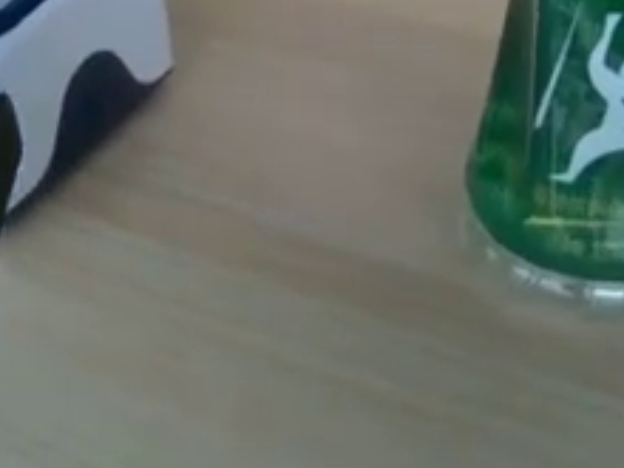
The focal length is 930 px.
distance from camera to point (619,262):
0.239 m
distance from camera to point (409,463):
0.222 m
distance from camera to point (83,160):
0.317 m
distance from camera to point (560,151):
0.227 m
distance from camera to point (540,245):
0.243 m
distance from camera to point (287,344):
0.250 m
